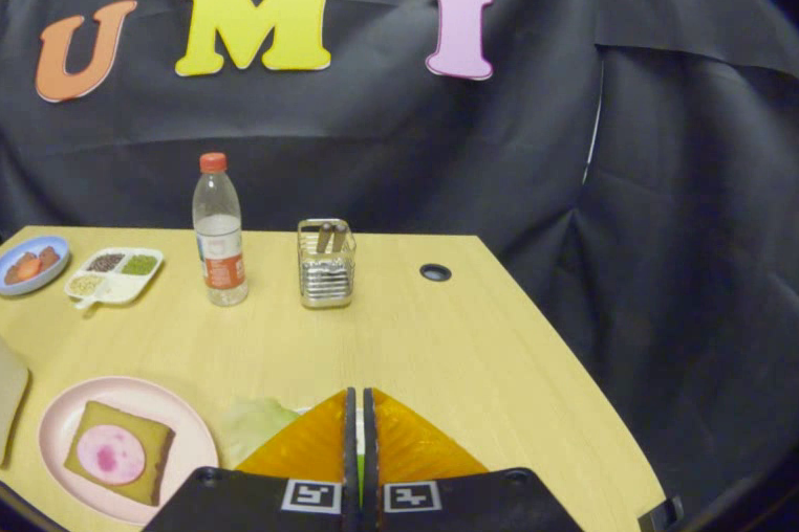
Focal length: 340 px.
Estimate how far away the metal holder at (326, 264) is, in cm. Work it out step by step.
Actual size ≈ 7.4 cm
Opposite edges: (299, 263), (353, 263)
Size in the image = 353 - 299 = 54 px
Depth = focal length * actual size / size in the image = 340 * 7.4 / 54 = 46.6 cm
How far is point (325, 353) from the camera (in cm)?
38.5
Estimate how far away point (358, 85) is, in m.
0.673
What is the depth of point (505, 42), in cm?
64.1
